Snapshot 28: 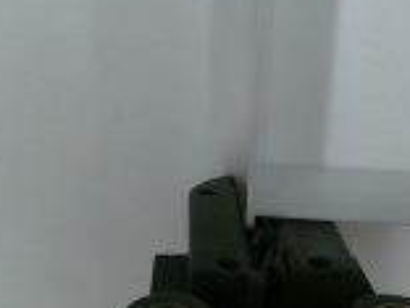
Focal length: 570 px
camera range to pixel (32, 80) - 4.2 inches
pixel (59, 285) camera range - 4.6 inches
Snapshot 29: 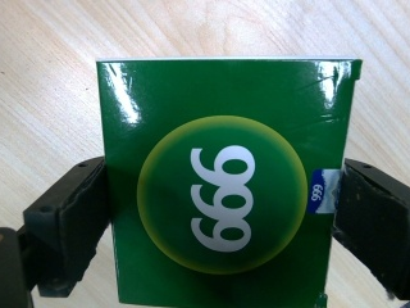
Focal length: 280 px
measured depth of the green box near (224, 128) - 3.2 inches
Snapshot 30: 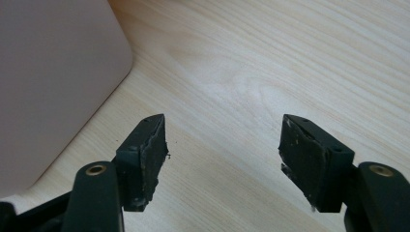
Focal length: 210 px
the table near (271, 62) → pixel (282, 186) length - 4.2 inches
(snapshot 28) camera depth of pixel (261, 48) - 3.9 inches
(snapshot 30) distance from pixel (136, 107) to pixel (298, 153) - 5.2 inches
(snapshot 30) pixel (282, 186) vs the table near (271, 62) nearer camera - pixel (282, 186)
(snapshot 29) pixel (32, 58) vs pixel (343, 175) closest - pixel (343, 175)
